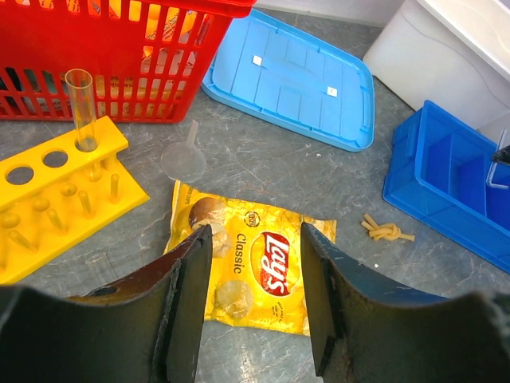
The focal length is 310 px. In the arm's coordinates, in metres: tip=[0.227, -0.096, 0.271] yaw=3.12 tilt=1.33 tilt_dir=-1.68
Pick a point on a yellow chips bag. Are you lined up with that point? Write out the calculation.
Yellow chips bag: pixel (256, 282)
Where the gripper would land if lowered vertically: (183, 299)
Gap right in the picture ≈ 0.086 m
Gap up in the picture ≈ 0.021 m
Picture right, in the arm's axes = (cos(yaw), sin(yaw)) = (cos(3.12), sin(3.12)) = (-1.000, 0.022)
Picture up, in the arm's axes = (-sin(yaw), cos(yaw)) = (-0.022, -1.000)
Move = gap right × picture right + gap up × picture up = 0.086 × (-1.000, 0.022) + 0.021 × (-0.022, -1.000) = (-0.086, -0.019) m
Goal = tip + move = (0.227, -0.096) + (-0.086, -0.019) = (0.141, -0.115) m
Length of the move = √((-0.086)² + (-0.019)²) = 0.088 m
Lined up (within 0.02 m)? 0.088 ≥ 0.02, so no
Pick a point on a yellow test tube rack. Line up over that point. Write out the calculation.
Yellow test tube rack: pixel (52, 211)
Where the gripper would land if lowered vertically: (183, 299)
Gap right in the picture ≈ -0.138 m
Gap up in the picture ≈ 0.062 m
Picture right, in the arm's axes = (cos(yaw), sin(yaw)) = (cos(3.12), sin(3.12)) = (-1.000, 0.022)
Picture up, in the arm's axes = (-sin(yaw), cos(yaw)) = (-0.022, -1.000)
Move = gap right × picture right + gap up × picture up = -0.138 × (-1.000, 0.022) + 0.062 × (-0.022, -1.000) = (0.137, -0.065) m
Goal = tip + move = (0.227, -0.096) + (0.137, -0.065) = (0.364, -0.161) m
Length of the move = √(0.137² + (-0.065)²) = 0.152 m
Lined up before the move (within 0.02 m)? 0.152 ≥ 0.02, so no
